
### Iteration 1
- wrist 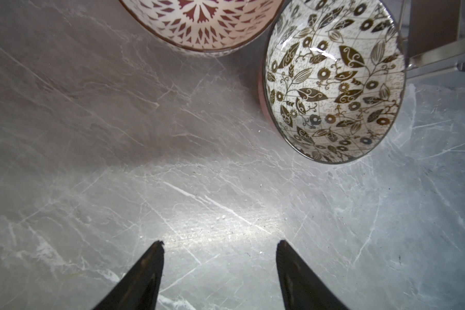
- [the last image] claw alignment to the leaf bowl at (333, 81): right by 109 millimetres and up by 70 millimetres

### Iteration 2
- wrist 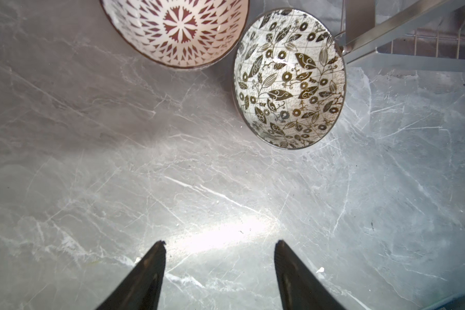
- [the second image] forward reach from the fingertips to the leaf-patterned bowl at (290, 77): 159 millimetres
